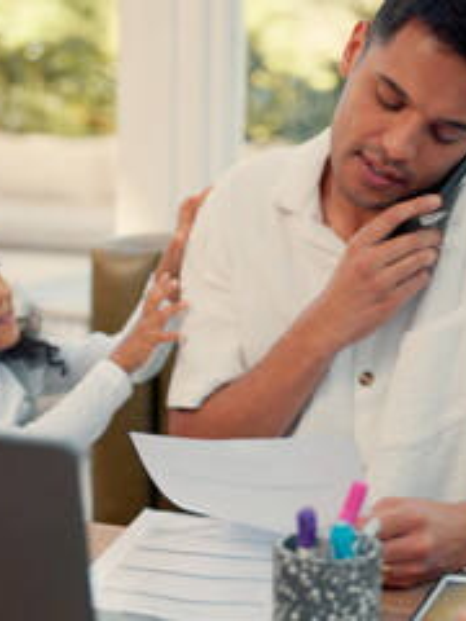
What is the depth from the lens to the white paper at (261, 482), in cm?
131.4
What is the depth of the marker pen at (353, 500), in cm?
106.8
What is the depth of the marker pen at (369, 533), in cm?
101.7
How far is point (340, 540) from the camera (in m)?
0.99
